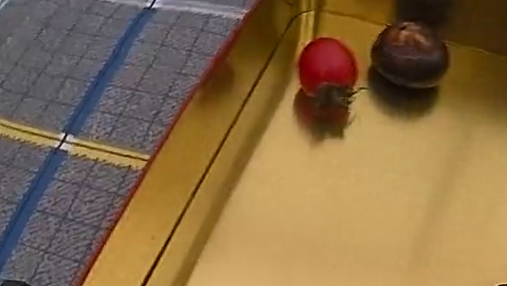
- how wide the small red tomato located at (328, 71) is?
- around 2.7 centimeters
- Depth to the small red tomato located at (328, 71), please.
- around 23.4 centimeters
